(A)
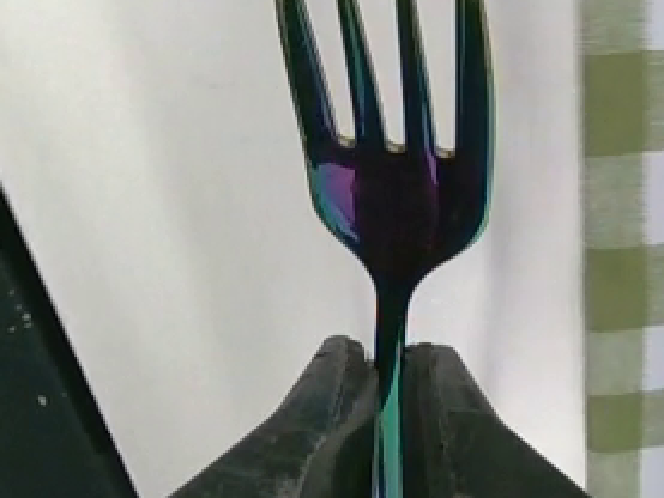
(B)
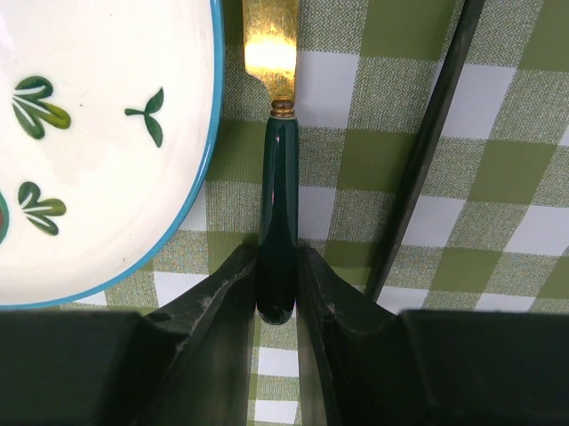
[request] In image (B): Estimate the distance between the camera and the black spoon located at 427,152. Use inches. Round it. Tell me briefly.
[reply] Maybe 5 inches.
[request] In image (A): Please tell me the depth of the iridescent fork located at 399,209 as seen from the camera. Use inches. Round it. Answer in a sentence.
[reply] I'd estimate 5 inches.
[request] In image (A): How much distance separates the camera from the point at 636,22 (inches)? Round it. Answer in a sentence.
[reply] The point at 636,22 sits about 7 inches away.
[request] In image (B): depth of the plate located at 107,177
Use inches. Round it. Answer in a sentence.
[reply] The depth is 5 inches.
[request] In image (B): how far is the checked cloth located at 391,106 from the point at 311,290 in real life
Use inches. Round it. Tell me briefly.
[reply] approx 3 inches
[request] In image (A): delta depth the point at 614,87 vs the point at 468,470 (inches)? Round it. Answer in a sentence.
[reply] The gap is 4 inches.
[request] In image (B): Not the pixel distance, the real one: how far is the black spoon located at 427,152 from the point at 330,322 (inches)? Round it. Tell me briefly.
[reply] Around 3 inches, point to point.
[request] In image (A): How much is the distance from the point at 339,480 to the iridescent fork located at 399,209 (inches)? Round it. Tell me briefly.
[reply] approx 2 inches
